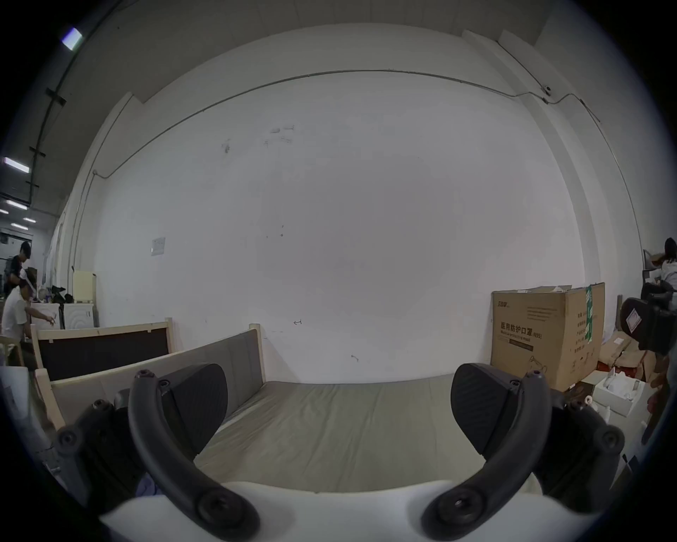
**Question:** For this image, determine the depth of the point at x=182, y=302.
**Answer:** ~126.9 centimeters.

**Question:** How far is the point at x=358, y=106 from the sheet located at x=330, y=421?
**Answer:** ~209.4 centimeters.

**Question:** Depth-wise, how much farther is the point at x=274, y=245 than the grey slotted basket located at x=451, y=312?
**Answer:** I can't see the grey slotted basket here.

